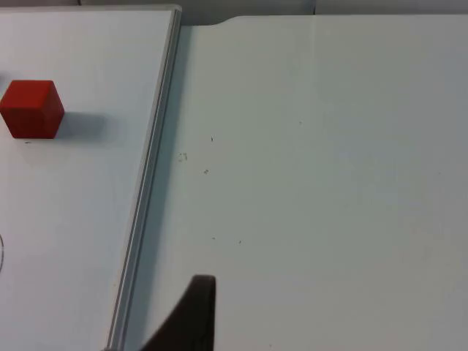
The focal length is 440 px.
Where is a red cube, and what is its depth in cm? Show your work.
Position in the image: (31, 107)
Edge pixels: (32, 80), (32, 137)
Span in the image = 137 - 80 = 57 px
Physical span ≈ 6.6 cm
Distance from the camera = focal length * physical span / span in the image = 440 * 6.6 / 57 = 50.9 cm
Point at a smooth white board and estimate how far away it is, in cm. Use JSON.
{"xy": [69, 186], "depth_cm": 49.3}
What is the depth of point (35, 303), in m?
0.407
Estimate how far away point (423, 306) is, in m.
0.400
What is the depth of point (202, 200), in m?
0.486
